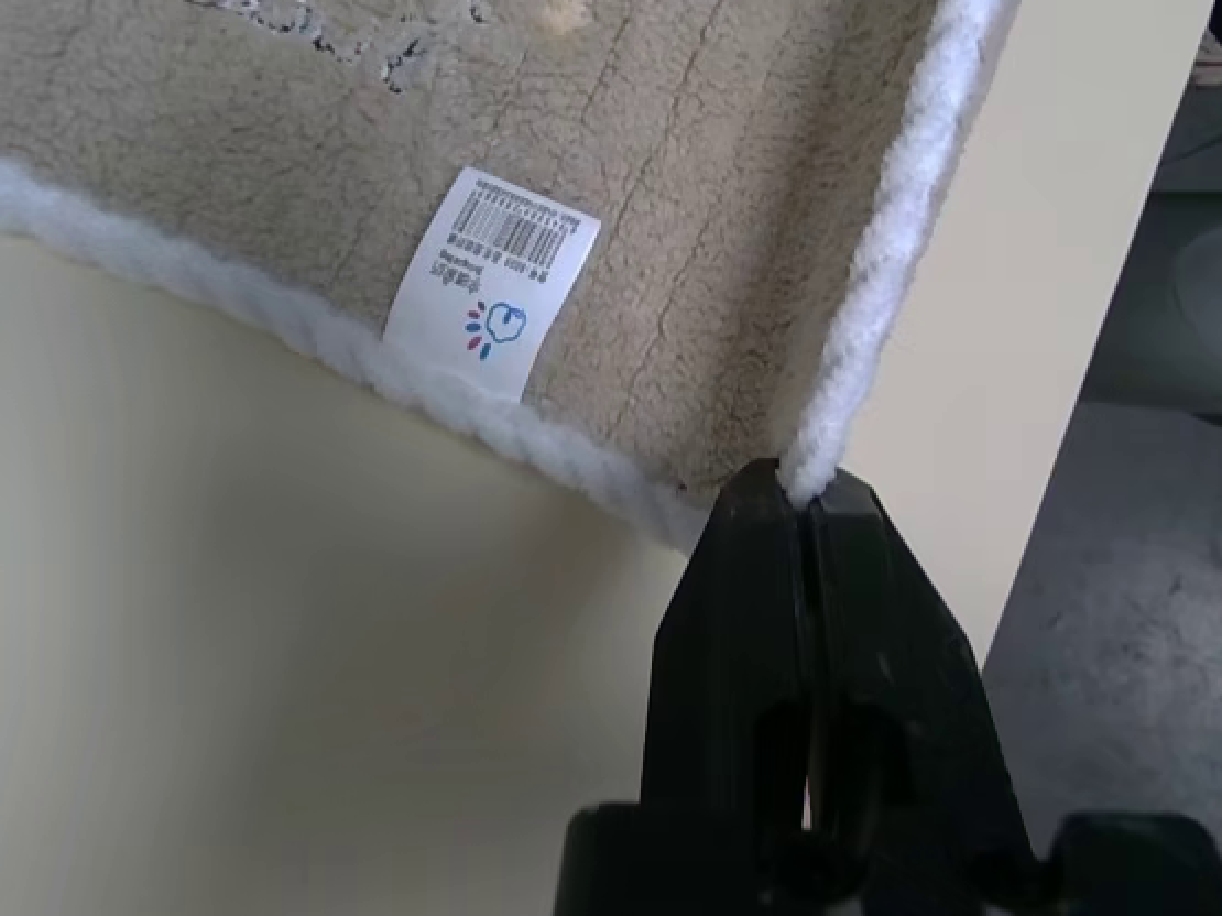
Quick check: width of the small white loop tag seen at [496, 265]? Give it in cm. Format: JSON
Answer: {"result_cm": 2.5}
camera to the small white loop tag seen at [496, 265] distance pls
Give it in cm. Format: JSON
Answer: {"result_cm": 14.5}
